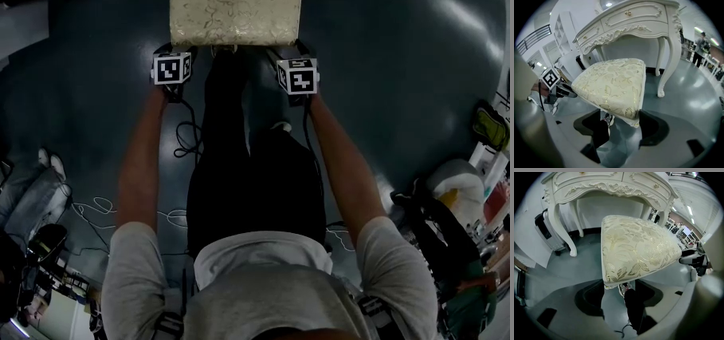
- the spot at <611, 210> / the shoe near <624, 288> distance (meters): 0.90
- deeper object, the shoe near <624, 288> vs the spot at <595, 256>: spot at <595, 256>
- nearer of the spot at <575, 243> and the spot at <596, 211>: spot at <596, 211>
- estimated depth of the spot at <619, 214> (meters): 0.60
